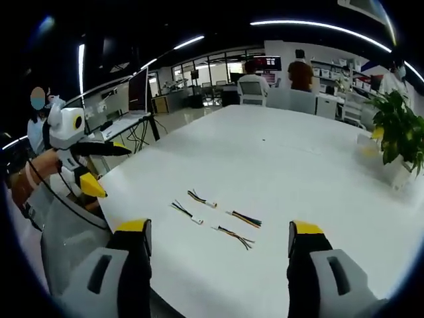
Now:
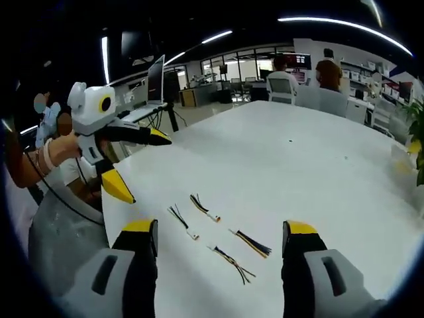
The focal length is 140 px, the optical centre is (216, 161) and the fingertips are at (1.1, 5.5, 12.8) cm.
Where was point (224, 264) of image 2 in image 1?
[228, 238]
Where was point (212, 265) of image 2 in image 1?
[219, 239]
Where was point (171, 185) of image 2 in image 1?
[168, 185]
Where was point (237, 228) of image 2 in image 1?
[232, 210]
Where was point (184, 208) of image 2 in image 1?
[185, 202]
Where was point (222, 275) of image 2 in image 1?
[229, 246]
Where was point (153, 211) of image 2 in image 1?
[155, 208]
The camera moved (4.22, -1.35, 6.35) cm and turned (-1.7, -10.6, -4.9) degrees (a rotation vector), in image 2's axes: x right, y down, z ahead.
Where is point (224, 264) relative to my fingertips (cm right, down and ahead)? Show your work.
In image 1: (228, 238)
Lens distortion: too large to triangulate
Depth ≈ 16.8 cm
Right of the camera ≈ 1.1 cm
Down from the camera ≈ 15.4 cm
From the fingertips = (right, down, depth) - fingertips = (1.1, 15.4, 16.8) - (1.1, 5.5, 12.8) = (0.0, 9.9, 4.0) cm
Between the fingers? no
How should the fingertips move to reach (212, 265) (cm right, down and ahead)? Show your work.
In image 1: (219, 239)
Lens distortion: too large to triangulate
Depth ≈ 16.9 cm
Right of the camera ≈ -0.6 cm
Down from the camera ≈ 15.6 cm
From the fingertips = (right, down, depth) - fingertips = (-0.6, 15.6, 16.9) - (1.1, 5.5, 12.8) = (-1.7, 10.1, 4.1) cm
Between the fingers? no
